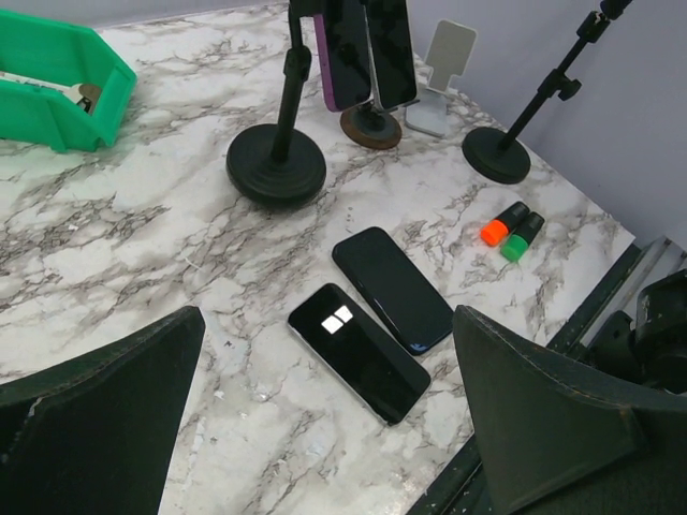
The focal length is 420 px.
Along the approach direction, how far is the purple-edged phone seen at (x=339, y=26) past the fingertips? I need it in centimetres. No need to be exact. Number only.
25
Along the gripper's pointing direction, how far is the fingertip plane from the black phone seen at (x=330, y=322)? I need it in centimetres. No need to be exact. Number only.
14
